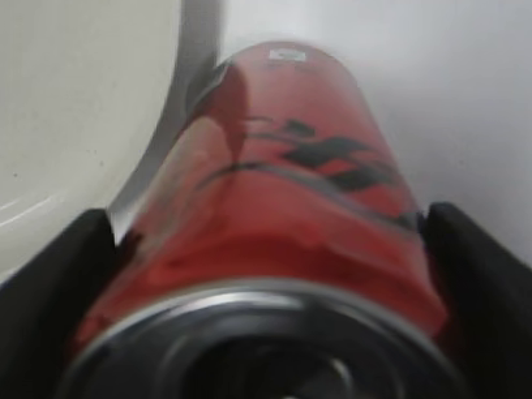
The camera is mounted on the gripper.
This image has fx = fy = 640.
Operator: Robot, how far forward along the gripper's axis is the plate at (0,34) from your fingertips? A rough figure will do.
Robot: About 0.10 m
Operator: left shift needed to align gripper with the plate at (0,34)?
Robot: Yes
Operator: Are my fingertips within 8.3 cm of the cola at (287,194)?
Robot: Yes
